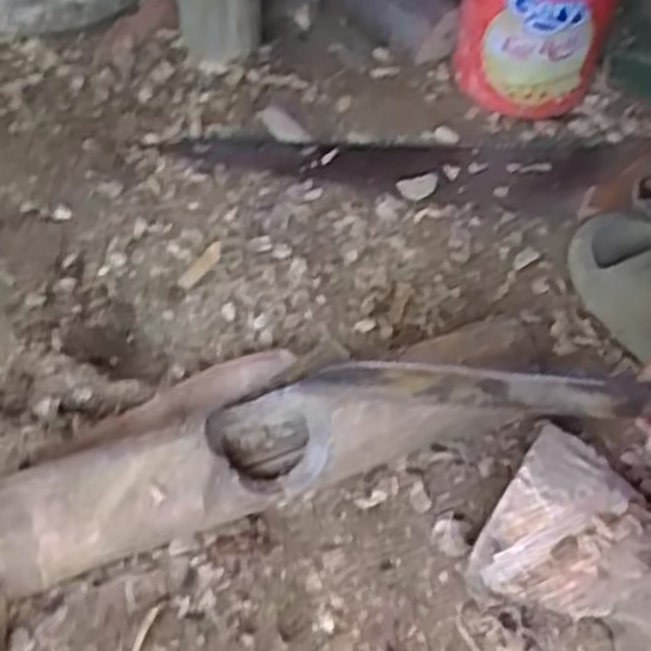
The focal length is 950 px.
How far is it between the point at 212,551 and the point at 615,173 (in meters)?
0.490

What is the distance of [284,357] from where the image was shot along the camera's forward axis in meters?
0.677

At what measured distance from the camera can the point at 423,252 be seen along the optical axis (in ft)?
2.538

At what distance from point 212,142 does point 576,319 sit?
0.351 metres

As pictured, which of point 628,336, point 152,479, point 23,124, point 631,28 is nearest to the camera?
point 152,479

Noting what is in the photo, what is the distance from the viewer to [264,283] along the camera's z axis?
744 millimetres

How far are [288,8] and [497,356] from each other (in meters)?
0.492

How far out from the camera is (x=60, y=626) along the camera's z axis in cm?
54.9

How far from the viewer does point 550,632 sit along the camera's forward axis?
0.572 metres

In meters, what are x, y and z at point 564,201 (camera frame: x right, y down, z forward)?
(0.203, -0.105, 0.813)

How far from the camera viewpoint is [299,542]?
0.601 meters

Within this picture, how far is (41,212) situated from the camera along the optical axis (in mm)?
771

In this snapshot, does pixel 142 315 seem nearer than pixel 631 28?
Yes

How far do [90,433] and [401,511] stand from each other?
215mm

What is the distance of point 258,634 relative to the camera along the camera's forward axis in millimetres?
558

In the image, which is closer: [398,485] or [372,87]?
[398,485]

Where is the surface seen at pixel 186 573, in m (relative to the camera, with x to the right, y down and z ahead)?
(-0.085, 0.153, 0.575)

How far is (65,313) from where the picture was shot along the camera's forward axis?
698 millimetres

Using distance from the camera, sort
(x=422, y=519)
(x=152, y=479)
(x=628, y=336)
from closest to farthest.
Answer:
(x=152, y=479) → (x=422, y=519) → (x=628, y=336)

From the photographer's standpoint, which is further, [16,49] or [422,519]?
[16,49]

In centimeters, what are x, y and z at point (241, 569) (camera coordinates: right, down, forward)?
(-5.2, 15.1, 58.1)

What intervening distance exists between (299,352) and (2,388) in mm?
210

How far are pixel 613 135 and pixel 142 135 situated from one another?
43.0 centimetres
